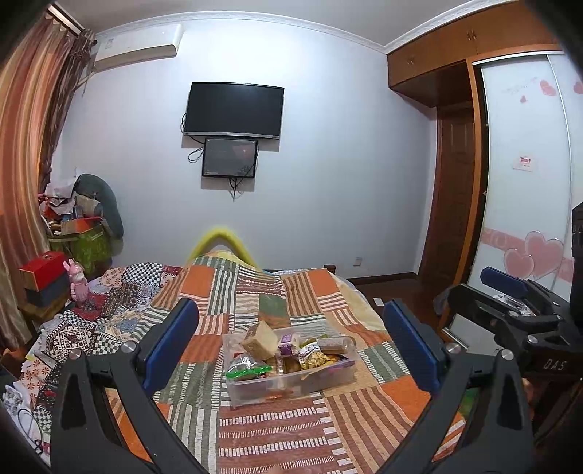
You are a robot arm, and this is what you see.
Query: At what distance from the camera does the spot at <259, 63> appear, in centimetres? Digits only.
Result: 140.2
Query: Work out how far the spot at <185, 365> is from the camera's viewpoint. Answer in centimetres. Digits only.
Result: 39.3
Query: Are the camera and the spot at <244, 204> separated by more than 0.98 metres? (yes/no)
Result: yes
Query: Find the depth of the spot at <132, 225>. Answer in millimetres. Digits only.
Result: 1460
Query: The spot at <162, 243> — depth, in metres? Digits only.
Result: 1.571
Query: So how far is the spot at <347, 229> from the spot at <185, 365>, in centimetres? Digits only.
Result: 177.0
